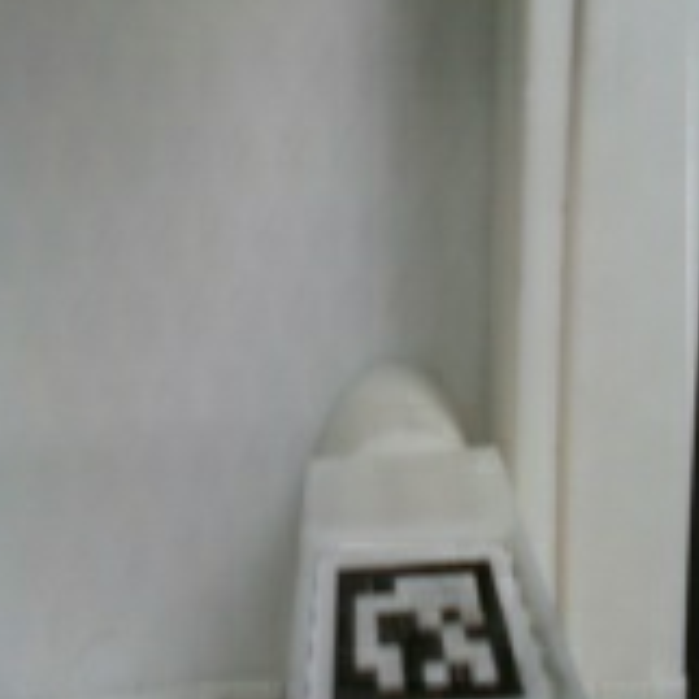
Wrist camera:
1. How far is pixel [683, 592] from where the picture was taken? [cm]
Approximately 11.5 centimetres
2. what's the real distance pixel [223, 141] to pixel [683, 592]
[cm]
Approximately 9.4 centimetres
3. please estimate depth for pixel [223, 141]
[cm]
Approximately 13.2 centimetres
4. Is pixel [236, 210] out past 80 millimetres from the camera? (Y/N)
Y
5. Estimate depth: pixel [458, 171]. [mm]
Approximately 132 millimetres
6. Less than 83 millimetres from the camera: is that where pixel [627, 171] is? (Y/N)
N
